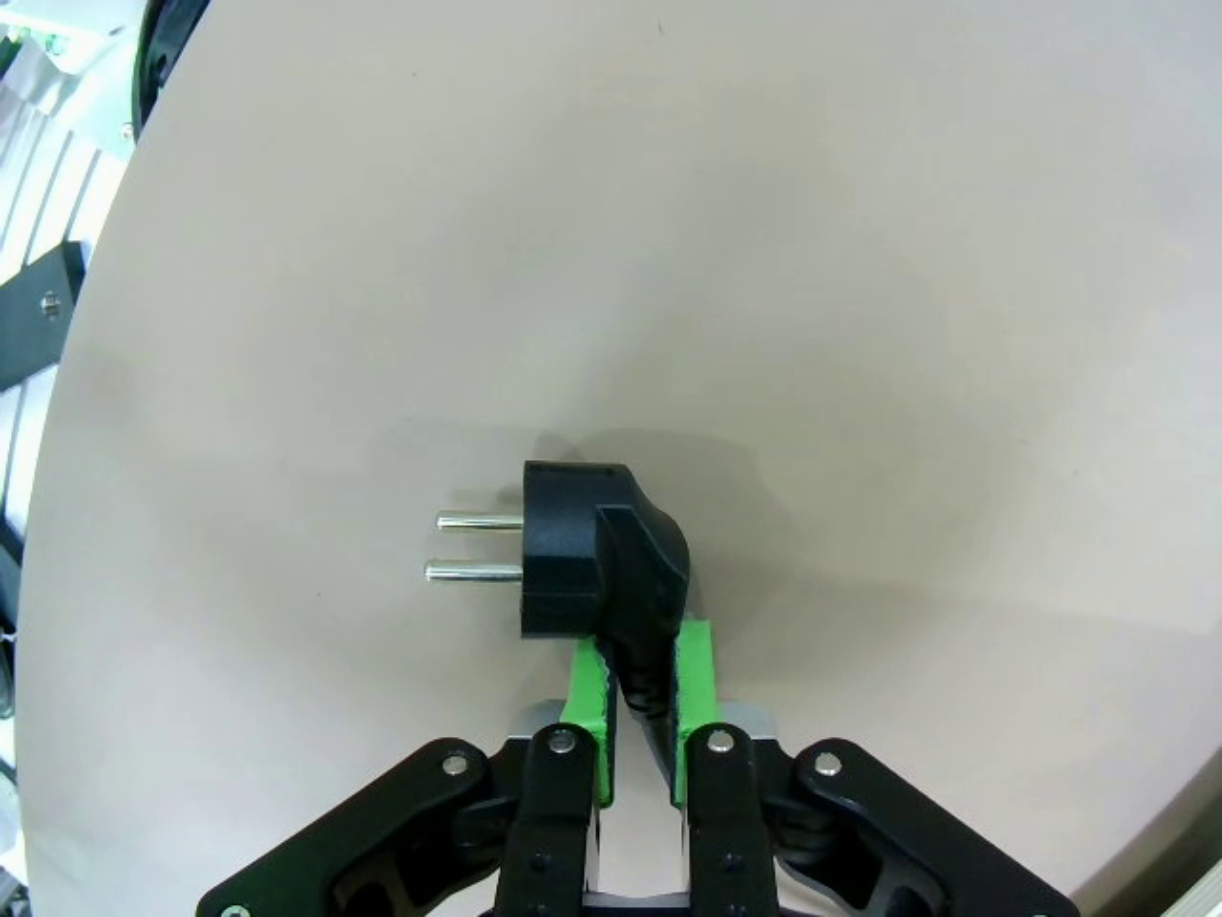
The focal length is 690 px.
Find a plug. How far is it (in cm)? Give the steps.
Pixel: (604, 572)
Edges: (539, 636), (637, 486)
Apparent size = √((637 − 539)² + (636 − 486)²) = 179 px
Real size ≈ 3.3 cm
Depth = focal length × real size / apparent size = 690 × 3.3 / 179 = 12.7 cm
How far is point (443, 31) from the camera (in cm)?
12.4
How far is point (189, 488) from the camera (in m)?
0.160
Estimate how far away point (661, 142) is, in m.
0.130
